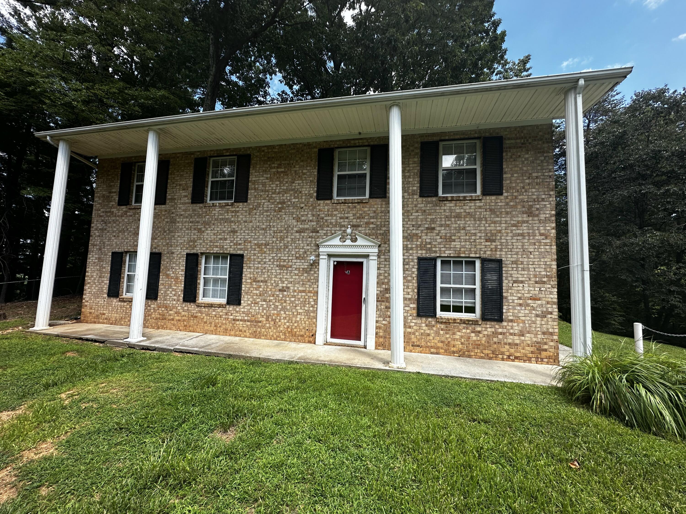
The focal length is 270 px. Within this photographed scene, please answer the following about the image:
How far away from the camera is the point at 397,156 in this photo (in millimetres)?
5359

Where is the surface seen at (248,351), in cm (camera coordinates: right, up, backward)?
(-204, -205, -571)

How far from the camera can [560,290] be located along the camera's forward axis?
16.0 meters

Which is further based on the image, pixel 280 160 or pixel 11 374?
pixel 280 160

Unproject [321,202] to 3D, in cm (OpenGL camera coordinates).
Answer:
(-56, 144, -692)

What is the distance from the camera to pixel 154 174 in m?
6.67

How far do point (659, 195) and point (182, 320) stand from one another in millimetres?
20692

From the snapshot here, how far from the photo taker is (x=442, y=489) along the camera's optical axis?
6.72ft

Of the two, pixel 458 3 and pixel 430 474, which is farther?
pixel 458 3

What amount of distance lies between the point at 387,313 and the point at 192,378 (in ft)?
13.3

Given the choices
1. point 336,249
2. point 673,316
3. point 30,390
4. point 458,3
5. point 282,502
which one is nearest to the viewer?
point 282,502

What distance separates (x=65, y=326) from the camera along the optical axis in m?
7.53

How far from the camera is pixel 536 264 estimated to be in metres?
5.73

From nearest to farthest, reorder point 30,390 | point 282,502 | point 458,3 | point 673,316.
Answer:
point 282,502, point 30,390, point 458,3, point 673,316

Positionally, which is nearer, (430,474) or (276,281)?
(430,474)

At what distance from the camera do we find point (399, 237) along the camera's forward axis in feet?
17.1

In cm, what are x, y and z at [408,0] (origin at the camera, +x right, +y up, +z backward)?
(237, 931, -962)

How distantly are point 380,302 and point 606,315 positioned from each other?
16.0 m

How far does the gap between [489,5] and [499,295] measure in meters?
12.5

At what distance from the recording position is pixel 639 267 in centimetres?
1338

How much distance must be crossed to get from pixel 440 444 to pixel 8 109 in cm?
1592

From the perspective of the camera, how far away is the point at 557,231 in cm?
1678

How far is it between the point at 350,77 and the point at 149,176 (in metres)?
8.45
